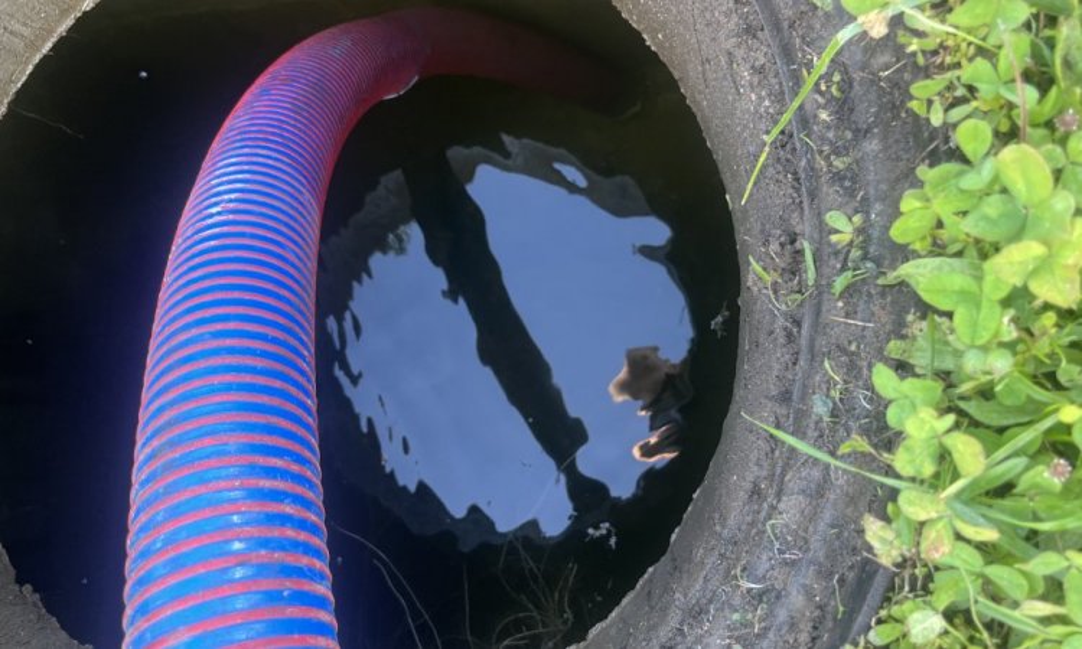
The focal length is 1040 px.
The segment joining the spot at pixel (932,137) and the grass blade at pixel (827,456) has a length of 22 centimeters.
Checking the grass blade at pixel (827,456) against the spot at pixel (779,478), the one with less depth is the grass blade at pixel (827,456).
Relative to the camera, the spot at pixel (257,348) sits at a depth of 69 centimeters.
